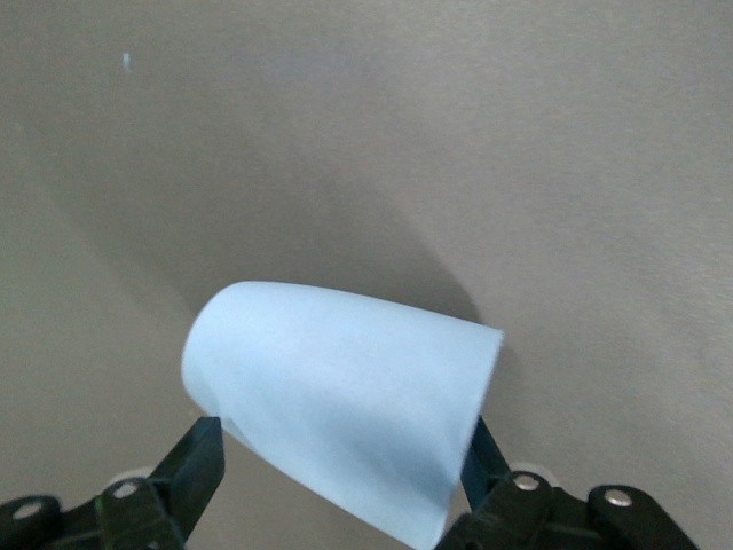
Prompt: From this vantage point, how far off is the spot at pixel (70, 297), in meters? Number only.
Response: 0.251

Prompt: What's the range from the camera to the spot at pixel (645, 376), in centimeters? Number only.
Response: 17.8

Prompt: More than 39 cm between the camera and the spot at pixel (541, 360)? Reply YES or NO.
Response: NO

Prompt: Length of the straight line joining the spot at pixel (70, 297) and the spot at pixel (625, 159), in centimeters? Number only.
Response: 28.6

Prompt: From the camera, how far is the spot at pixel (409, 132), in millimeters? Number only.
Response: 183

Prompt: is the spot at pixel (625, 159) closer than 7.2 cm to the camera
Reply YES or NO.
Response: NO

